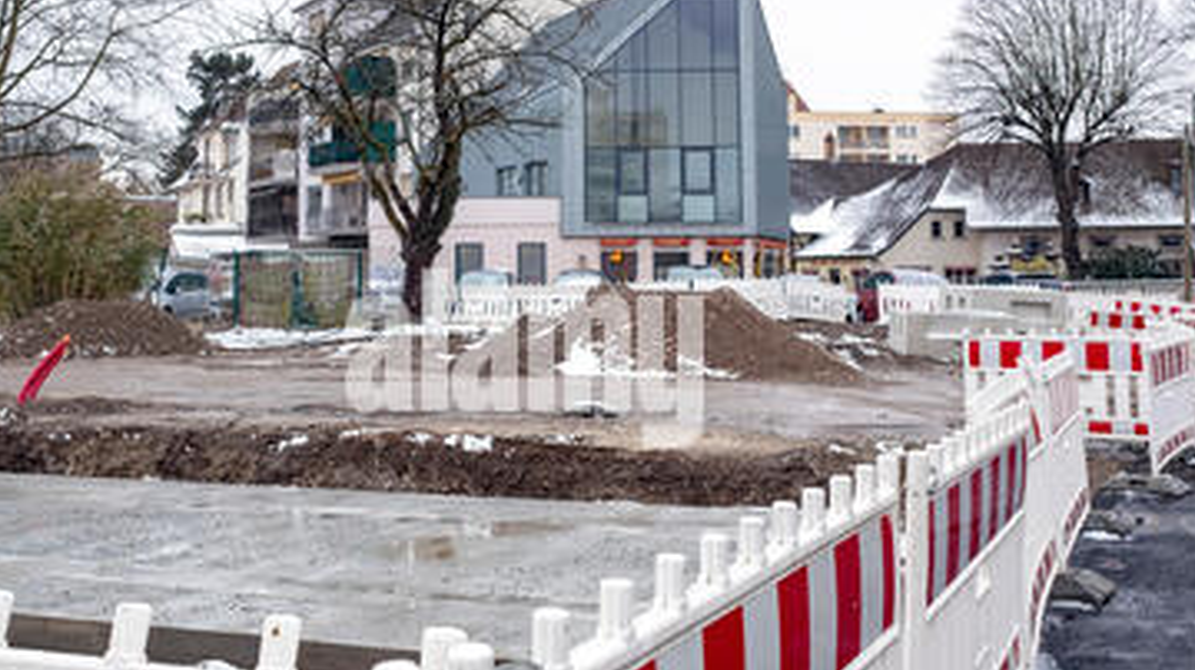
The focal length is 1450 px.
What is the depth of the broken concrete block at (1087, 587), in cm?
789.5
